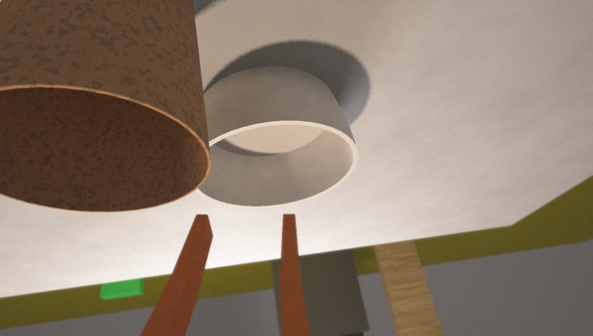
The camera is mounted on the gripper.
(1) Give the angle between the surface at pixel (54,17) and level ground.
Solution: 87 deg
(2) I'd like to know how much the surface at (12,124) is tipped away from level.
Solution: 87 deg
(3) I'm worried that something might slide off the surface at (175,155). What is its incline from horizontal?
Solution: 87 deg
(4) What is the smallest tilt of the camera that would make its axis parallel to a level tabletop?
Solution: 29 deg
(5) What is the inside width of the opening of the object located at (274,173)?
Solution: 13.0 centimeters
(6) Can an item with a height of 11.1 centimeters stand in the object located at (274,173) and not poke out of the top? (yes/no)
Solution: no
